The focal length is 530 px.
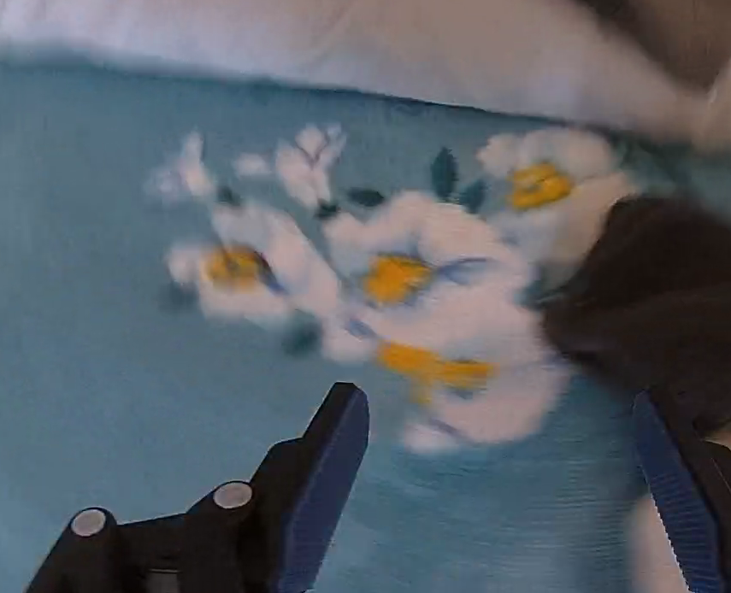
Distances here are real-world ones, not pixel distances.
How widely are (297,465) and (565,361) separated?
0.150 meters

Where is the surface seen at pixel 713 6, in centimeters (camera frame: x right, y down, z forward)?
(14.5, -12.5, 16.3)

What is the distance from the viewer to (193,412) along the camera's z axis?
20.2 cm

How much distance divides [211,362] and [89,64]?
0.543ft

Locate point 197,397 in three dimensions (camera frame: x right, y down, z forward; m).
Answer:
(-0.069, 0.041, 0.203)

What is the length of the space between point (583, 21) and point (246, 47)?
143 millimetres

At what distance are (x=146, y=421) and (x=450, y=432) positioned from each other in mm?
124

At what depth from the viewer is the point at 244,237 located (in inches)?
8.39

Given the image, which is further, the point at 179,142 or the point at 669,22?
the point at 179,142

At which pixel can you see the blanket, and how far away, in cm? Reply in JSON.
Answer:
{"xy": [58, 335], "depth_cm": 20.6}

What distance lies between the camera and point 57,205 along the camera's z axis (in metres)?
0.216

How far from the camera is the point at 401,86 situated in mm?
205

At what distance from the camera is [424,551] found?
19.3 centimetres

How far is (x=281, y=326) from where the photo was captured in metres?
0.208

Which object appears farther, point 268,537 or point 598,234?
point 598,234

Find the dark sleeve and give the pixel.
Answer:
(701, 300)

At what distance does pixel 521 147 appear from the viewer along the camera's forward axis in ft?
0.715

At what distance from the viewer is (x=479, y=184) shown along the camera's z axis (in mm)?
217

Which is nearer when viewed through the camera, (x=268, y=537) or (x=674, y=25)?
(x=268, y=537)
